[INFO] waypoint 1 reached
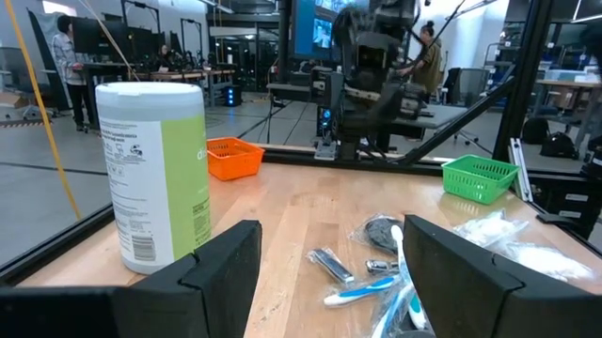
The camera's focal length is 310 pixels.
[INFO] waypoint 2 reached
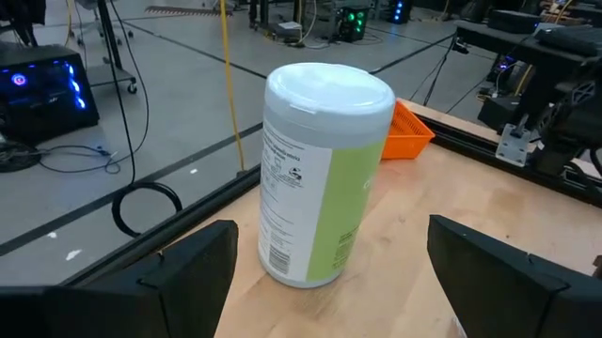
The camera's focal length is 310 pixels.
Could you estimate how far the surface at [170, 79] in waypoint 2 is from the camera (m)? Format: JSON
{"result_m": 2.83}

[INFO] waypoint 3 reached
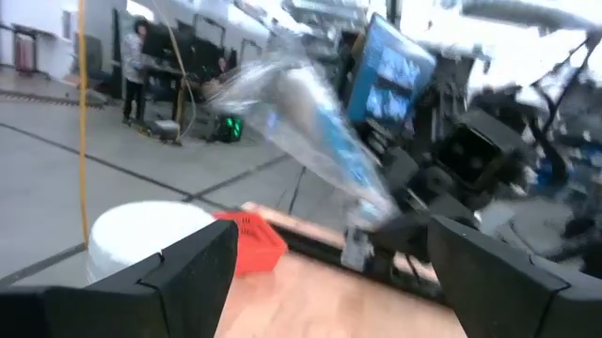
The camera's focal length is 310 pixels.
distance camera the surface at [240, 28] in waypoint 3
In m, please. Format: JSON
{"result_m": 5.02}

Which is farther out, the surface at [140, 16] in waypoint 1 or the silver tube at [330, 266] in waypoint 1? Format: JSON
{"result": "surface at [140, 16] in waypoint 1"}

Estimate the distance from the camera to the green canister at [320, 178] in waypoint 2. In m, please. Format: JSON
{"result_m": 0.24}

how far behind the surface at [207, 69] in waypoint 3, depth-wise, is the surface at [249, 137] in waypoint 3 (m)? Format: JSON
{"result_m": 0.86}

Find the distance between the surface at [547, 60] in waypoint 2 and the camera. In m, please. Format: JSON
{"result_m": 0.86}

